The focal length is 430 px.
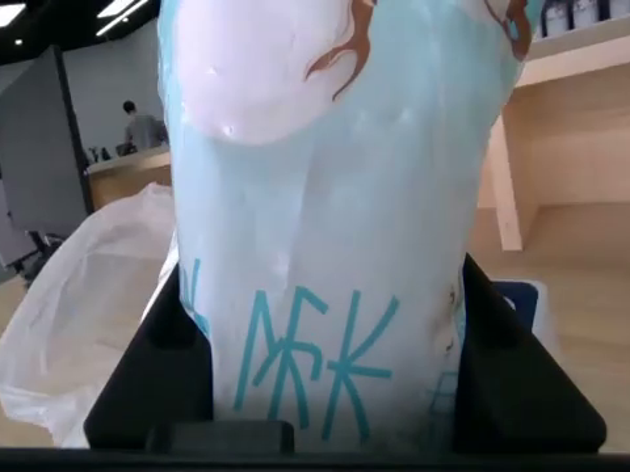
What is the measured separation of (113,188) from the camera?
928 mm

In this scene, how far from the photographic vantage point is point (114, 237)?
515 millimetres

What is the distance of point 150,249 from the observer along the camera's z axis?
532 mm

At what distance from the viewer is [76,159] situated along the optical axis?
0.690m

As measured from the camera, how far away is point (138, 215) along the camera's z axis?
0.519 m

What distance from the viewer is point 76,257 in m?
0.497
